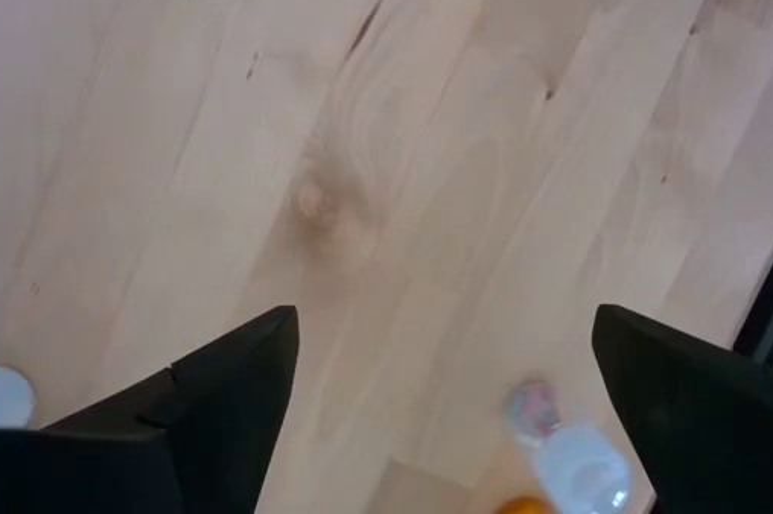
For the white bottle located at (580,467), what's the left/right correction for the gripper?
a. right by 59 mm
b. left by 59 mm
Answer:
a.
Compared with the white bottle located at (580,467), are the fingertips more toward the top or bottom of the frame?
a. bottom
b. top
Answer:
b.
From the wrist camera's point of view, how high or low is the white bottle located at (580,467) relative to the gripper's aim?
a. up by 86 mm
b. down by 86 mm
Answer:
b.
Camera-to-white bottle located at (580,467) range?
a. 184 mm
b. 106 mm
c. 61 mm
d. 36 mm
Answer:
a.
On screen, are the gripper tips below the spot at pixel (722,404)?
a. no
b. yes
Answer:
a.
